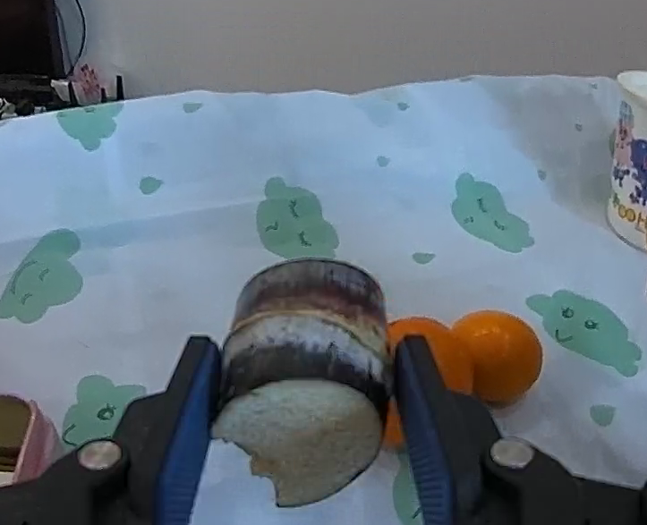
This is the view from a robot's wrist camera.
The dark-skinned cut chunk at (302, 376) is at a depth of 10.1 centimetres.
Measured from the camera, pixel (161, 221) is 30.0 centimetres away.
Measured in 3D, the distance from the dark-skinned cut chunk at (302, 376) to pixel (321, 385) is 0.4 centimetres.
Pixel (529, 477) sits 7.4 centimetres from the camera.
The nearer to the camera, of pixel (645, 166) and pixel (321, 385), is pixel (321, 385).
